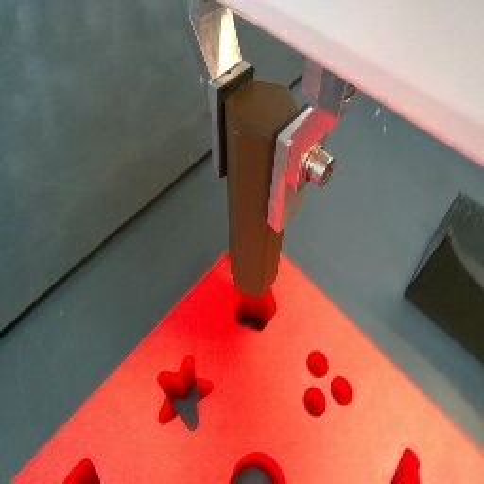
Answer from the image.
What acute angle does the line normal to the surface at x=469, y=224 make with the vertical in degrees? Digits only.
56
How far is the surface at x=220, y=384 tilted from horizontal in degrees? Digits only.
1
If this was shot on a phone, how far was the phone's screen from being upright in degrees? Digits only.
53
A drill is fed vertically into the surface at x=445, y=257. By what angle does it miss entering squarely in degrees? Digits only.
89
